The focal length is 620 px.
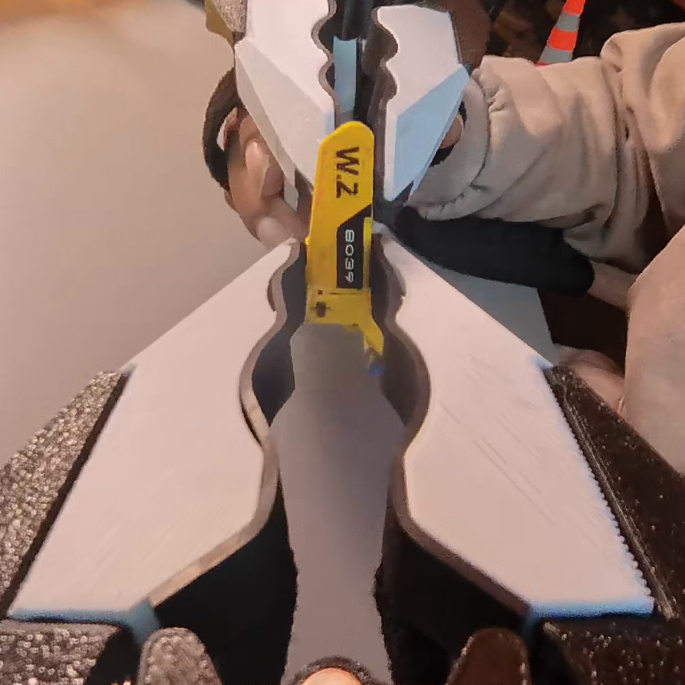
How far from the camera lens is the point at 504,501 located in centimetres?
7.6

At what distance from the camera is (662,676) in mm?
59

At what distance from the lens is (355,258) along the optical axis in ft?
0.420

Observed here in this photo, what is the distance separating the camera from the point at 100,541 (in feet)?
0.235

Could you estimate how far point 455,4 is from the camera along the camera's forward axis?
0.205 meters

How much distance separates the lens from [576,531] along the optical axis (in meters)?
0.072

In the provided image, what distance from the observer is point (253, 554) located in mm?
71

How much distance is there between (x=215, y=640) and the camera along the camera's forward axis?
0.237ft

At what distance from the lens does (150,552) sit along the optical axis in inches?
2.77
